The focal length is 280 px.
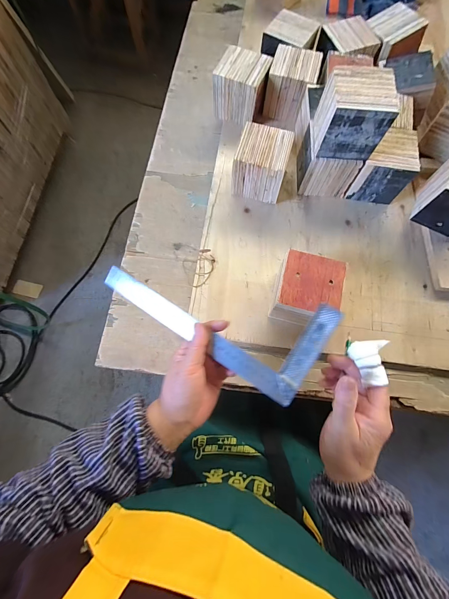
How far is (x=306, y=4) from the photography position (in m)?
0.774

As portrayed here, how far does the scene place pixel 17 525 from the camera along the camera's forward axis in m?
0.255

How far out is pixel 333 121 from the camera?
0.410 meters

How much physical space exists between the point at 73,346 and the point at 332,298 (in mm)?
998

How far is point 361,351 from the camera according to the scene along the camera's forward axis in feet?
1.054

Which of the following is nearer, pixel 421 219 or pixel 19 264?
pixel 421 219

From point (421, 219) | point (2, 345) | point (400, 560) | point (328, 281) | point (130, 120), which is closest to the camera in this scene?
point (400, 560)

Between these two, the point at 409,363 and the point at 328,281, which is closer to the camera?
the point at 328,281

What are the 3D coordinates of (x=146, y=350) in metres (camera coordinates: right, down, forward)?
(-0.136, 0.088, 0.477)

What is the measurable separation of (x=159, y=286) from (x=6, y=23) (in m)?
1.282

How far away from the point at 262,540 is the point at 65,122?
1758 mm

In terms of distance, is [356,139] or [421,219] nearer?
[356,139]

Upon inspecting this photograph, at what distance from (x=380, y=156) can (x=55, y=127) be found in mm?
1431

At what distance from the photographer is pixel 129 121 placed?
1.477 meters

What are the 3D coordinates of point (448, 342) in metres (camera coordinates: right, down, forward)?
(0.384, 0.075, 0.472)

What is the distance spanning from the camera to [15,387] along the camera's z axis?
3.226 feet

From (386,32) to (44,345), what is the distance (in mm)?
1339

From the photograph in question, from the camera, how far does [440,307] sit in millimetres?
489

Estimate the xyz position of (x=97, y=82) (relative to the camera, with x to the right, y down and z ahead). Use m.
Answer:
(-0.836, -1.424, 1.811)

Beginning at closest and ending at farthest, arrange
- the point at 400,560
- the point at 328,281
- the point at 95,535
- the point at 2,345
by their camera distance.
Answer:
the point at 95,535 → the point at 400,560 → the point at 328,281 → the point at 2,345

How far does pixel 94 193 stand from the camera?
1284mm

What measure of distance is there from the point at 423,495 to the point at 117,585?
130.1 centimetres

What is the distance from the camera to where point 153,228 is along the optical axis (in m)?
0.550
